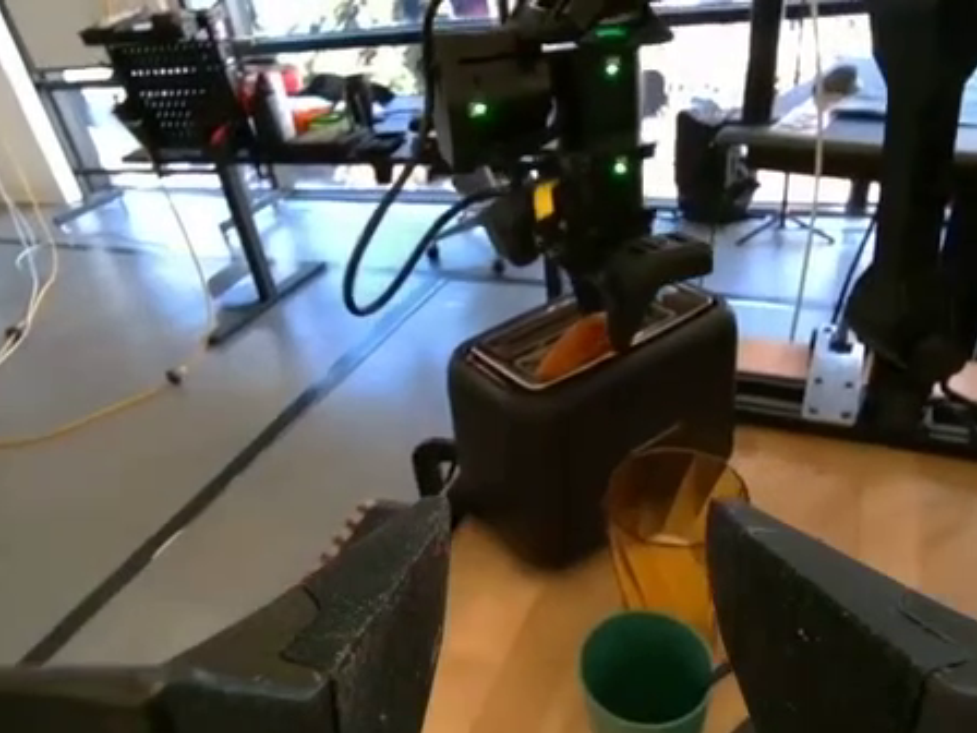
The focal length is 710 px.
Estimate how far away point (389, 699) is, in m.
0.074
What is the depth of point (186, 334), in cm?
295.8
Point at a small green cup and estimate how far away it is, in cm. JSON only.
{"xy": [646, 655], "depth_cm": 43.7}
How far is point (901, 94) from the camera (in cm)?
51.0
